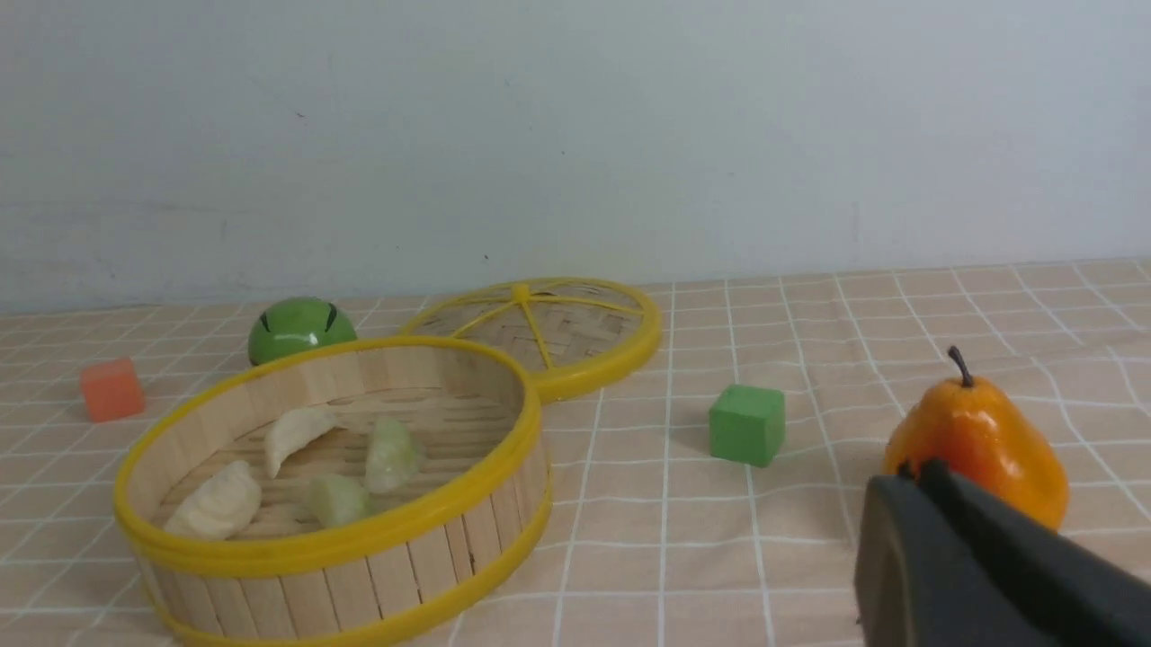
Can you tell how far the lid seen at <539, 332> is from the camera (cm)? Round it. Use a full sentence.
The lid seen at <539, 332> appears at a camera distance of 63 centimetres.
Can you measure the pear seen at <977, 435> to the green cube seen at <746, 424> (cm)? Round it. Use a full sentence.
Measured point to point, the pear seen at <977, 435> and the green cube seen at <746, 424> are 14 centimetres apart.
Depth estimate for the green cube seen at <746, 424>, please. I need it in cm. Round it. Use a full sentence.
The depth of the green cube seen at <746, 424> is 47 centimetres.
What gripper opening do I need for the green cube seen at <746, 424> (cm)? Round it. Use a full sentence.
The real-world width of the green cube seen at <746, 424> is close to 5 centimetres.
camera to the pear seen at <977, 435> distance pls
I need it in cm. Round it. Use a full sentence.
In this image, the depth of the pear seen at <977, 435> is roughly 36 centimetres.
